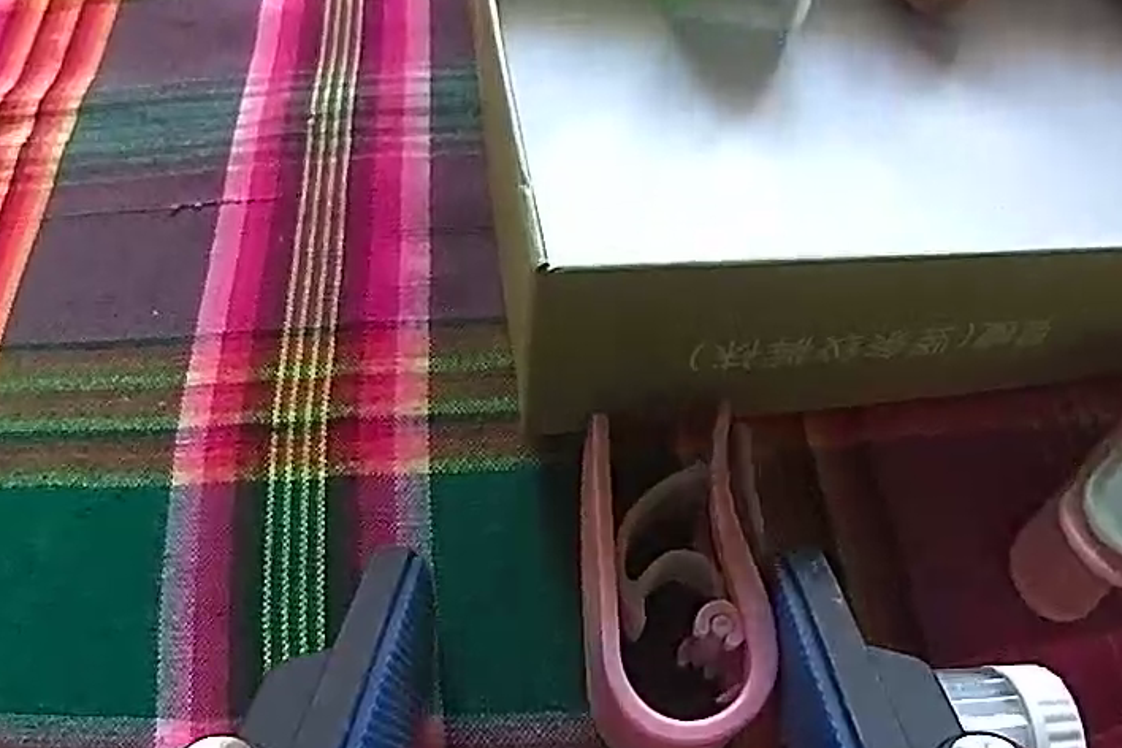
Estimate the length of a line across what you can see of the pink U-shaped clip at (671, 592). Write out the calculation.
True span: about 2.2 cm
Edges: (582, 598), (764, 586)
Apparent span = sqrt((764 - 582)^2 + (598 - 586)^2) = 182 px
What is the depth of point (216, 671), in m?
0.119
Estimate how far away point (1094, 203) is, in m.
0.190
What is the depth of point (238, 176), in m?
0.174
